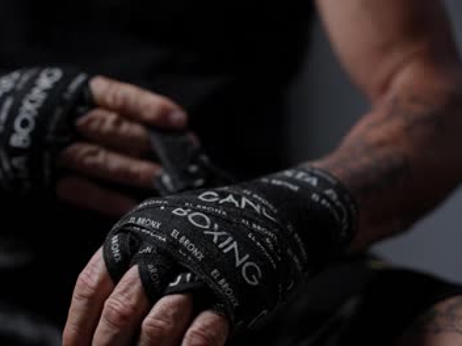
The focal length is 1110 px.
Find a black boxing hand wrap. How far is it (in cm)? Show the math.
Location: (238, 240)
Opposite edges: (106, 261), (356, 219)
Apparent size = √((356 - 106)² + (261 - 219)²) = 254 px
True size ≈ 16.0 cm
Distance from the camera = focal length × true size / apparent size = 1110 × 16.0 / 254 = 69.9 cm
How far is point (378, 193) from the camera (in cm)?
84.4
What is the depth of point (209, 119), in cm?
99.0
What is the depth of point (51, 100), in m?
0.845
